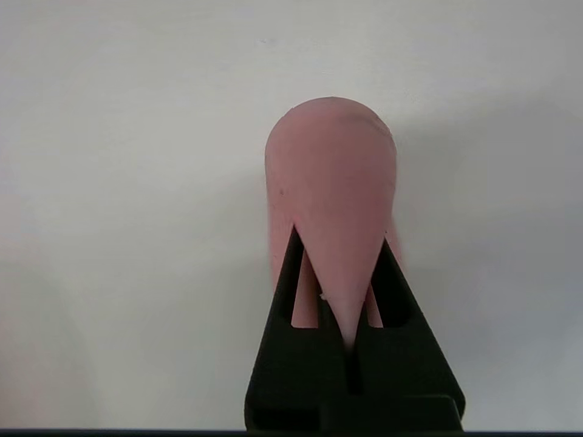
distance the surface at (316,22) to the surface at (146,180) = 122 mm
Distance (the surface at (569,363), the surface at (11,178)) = 329 mm
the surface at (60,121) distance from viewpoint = 212 mm
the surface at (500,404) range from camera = 223 mm
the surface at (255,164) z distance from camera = 210 mm
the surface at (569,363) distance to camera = 217 mm
